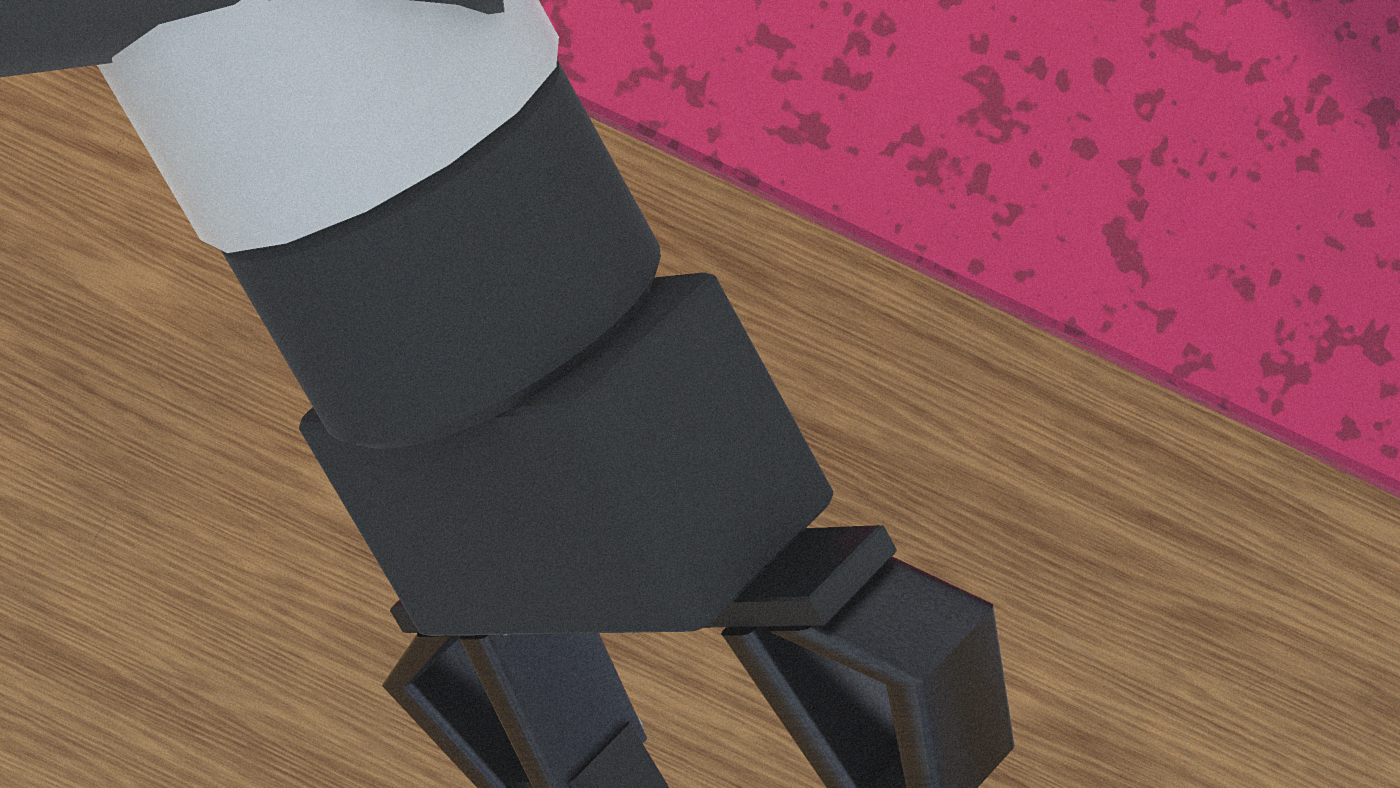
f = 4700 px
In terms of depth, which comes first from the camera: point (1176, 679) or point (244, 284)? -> Going with point (244, 284).
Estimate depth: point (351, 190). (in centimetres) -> Its depth is about 75.7 centimeters.
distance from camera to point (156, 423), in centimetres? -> 195.8 centimeters, roughly.
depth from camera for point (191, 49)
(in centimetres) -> Point (191, 49) sits about 75.0 centimeters away.
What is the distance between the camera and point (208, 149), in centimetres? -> About 76.1 centimeters.
